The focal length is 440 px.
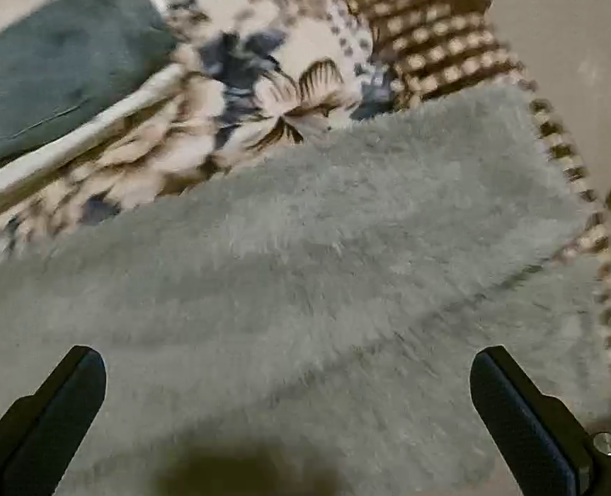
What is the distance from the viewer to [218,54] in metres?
0.419

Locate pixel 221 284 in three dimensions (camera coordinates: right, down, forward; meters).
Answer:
(-0.072, 0.032, 0.373)

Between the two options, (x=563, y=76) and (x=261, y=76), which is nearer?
(x=261, y=76)

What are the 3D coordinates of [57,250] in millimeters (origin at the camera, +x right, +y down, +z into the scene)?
(-247, 6, 386)

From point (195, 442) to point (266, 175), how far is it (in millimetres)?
254

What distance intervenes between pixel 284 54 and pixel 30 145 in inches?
11.03

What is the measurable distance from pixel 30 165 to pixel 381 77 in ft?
1.223

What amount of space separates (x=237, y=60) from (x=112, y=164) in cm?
16.7

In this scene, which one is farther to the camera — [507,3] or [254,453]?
[507,3]

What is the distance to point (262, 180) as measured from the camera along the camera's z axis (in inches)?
15.42

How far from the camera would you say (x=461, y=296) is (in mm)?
374

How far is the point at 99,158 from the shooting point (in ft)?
1.276

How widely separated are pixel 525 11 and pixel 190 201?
1148 mm

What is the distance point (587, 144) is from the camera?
0.913 metres

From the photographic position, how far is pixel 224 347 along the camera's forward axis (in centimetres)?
36.9

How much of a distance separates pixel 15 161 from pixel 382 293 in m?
0.391

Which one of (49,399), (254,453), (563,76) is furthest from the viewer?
(563,76)

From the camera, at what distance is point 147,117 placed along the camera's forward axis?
39.3cm

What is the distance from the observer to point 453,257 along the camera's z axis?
379mm

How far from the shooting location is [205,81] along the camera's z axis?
1.342ft

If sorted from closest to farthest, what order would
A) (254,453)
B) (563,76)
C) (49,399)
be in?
1. (49,399)
2. (254,453)
3. (563,76)

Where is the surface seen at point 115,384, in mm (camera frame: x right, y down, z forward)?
(-172, 127, 358)
